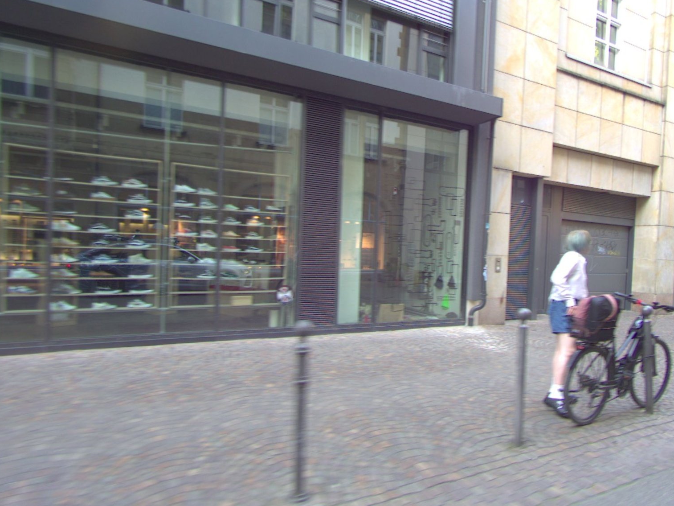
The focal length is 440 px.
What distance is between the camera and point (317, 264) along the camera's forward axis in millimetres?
7202

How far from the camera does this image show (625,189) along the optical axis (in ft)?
37.1

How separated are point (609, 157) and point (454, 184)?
199 inches

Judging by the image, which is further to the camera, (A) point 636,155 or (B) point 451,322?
(A) point 636,155

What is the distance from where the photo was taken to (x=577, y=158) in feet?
33.9

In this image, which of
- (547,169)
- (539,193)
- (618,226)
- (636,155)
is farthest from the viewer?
(618,226)

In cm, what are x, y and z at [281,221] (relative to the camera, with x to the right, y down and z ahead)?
(-87, -48, 694)

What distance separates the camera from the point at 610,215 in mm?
11668

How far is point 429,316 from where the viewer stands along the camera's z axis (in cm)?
839

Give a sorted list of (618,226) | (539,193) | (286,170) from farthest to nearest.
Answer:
(618,226) → (539,193) → (286,170)

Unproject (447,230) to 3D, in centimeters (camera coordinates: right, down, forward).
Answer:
(229, -45, 900)

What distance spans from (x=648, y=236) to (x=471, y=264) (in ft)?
22.1

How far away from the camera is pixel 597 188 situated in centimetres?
1129

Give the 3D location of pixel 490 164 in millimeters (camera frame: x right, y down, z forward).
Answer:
(3134, -1728, 8823)

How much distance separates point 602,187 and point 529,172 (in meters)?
3.02

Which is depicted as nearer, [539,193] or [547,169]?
[547,169]

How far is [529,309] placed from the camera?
3.33m

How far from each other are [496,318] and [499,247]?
1.43m

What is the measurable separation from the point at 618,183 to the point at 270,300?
9621mm

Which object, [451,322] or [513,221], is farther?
[513,221]

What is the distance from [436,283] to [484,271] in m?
1.04

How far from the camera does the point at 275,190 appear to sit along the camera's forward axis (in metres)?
8.04

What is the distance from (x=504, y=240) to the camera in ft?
29.5
